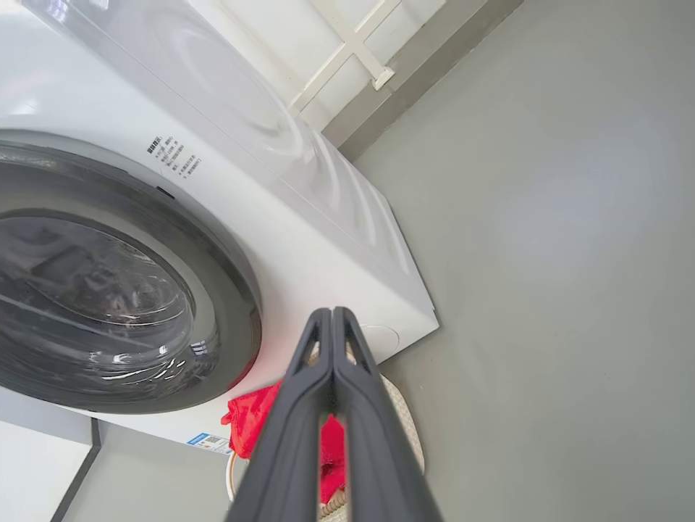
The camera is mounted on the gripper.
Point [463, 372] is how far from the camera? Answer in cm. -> 55.4
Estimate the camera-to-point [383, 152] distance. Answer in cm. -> 117.2
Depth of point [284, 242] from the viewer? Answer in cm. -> 44.8
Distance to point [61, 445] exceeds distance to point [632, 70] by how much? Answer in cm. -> 72.2
